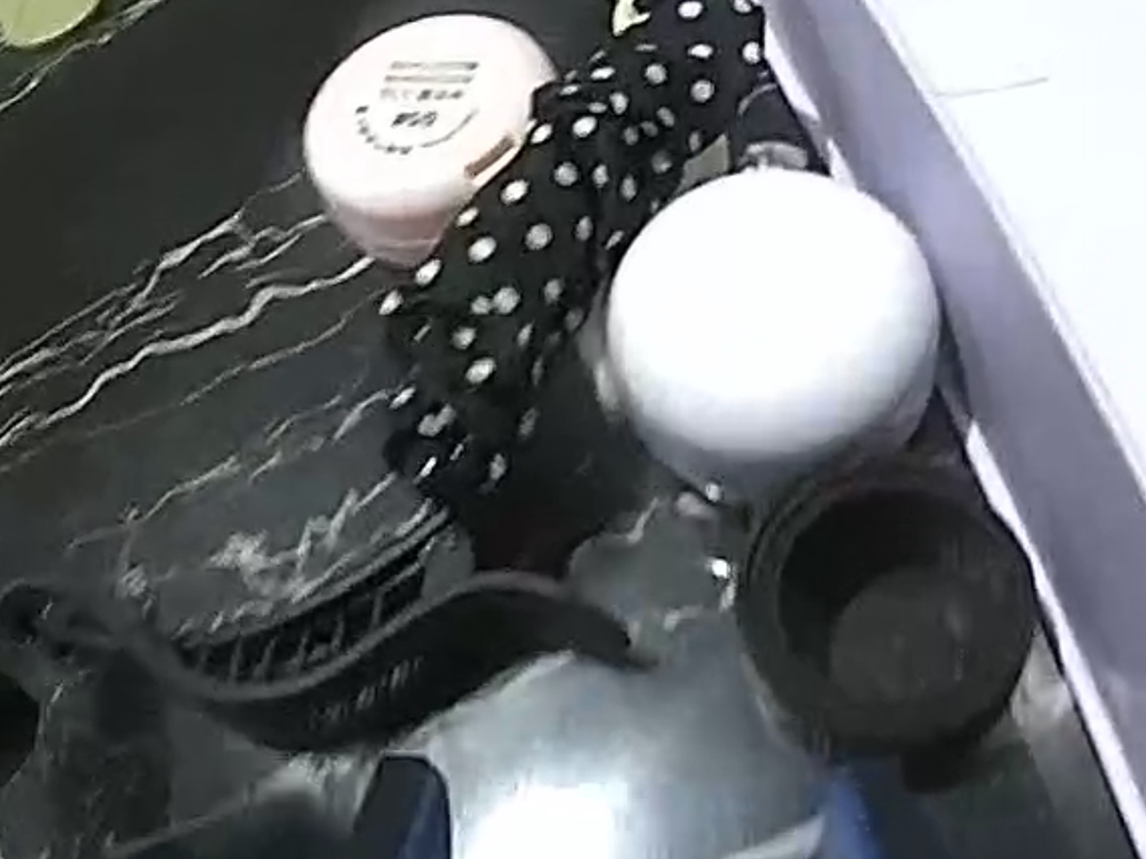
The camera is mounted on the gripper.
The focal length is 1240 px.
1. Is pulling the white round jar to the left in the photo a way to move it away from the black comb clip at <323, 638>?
no
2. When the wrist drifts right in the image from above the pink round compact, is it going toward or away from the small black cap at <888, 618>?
toward
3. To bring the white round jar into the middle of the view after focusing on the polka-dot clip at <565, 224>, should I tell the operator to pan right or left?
right
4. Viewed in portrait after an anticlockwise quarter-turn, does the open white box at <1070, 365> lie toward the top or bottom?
top
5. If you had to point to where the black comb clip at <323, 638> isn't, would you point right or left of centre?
right
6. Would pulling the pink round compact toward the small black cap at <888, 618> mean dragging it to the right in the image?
yes
